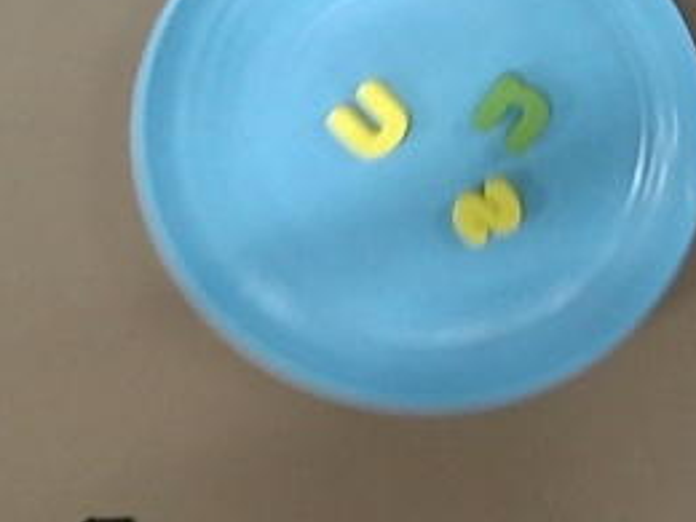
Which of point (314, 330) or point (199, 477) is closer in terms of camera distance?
point (314, 330)

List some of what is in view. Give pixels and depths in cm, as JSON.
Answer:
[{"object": "green arch", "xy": [509, 100], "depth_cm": 35.9}, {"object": "yellow arch", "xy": [368, 124], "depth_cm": 37.2}, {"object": "blue plate", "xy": [252, 258], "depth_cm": 39.1}]

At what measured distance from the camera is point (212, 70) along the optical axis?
36.7 centimetres

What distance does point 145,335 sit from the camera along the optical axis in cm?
42.3

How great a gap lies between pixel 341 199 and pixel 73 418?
0.145 m

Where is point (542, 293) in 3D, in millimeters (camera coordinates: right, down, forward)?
(73, 12, 387)

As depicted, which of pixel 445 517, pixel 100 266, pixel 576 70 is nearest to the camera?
pixel 576 70

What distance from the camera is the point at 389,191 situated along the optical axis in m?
0.381

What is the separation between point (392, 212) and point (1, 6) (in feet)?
0.507

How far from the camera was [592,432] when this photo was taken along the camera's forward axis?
16.54 inches

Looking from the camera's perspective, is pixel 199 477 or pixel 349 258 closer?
pixel 349 258

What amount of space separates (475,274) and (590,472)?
104mm

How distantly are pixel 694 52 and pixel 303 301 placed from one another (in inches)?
6.63

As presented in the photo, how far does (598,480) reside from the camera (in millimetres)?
428

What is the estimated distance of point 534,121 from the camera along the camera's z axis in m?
0.360

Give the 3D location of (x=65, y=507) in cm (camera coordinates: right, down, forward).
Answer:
(-11.2, 9.9, 45.8)

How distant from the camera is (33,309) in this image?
0.423 metres

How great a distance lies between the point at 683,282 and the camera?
39.1cm
